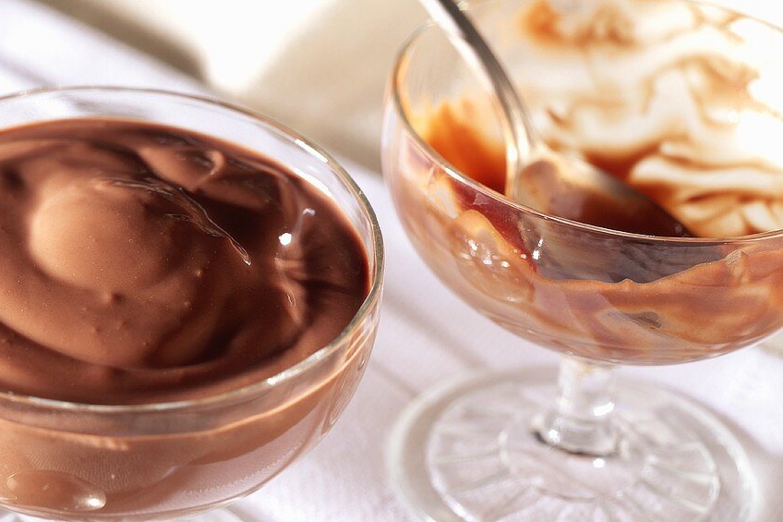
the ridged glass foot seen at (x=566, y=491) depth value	40.9 centimetres
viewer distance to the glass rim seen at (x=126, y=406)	30.4 centimetres
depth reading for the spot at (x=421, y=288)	44.8 centimetres
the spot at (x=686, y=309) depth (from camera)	36.0 centimetres
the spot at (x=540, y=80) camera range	43.6 centimetres
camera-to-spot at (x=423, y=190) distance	37.5 centimetres
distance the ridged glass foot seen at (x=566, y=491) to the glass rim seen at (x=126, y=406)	13.3 centimetres
